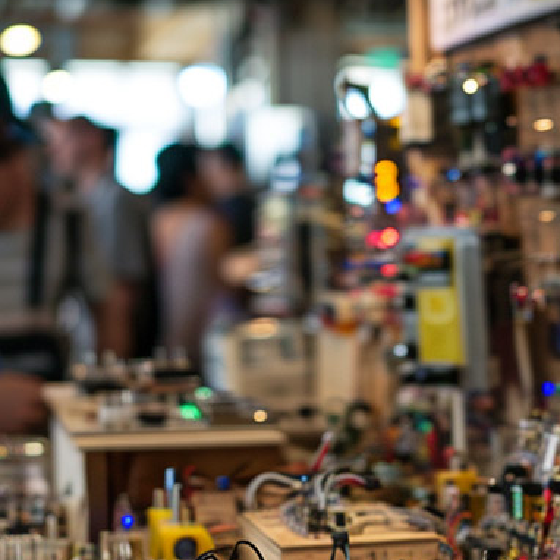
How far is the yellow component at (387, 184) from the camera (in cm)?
373.2
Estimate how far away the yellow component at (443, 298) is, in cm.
320.9
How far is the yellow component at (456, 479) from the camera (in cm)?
280.5
